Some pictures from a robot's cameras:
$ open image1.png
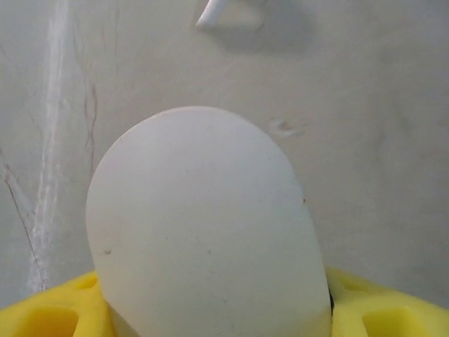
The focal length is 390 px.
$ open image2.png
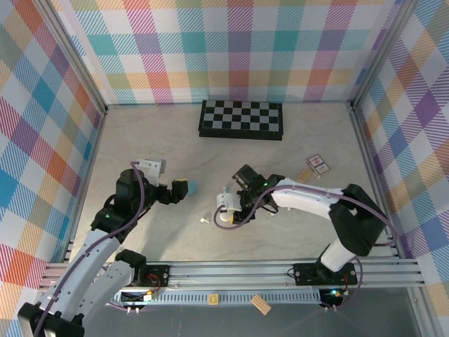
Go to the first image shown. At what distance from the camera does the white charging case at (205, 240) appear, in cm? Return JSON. {"result_cm": 6.6}
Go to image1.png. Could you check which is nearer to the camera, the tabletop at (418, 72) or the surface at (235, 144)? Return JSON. {"result": "surface at (235, 144)"}
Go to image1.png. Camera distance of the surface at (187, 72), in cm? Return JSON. {"result_cm": 14.4}
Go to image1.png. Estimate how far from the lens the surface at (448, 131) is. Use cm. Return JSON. {"result_cm": 14.8}
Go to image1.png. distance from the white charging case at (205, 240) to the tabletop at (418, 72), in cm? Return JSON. {"result_cm": 12.2}
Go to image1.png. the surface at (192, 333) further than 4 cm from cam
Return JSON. {"result": true}
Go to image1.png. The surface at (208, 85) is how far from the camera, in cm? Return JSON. {"result_cm": 14.4}
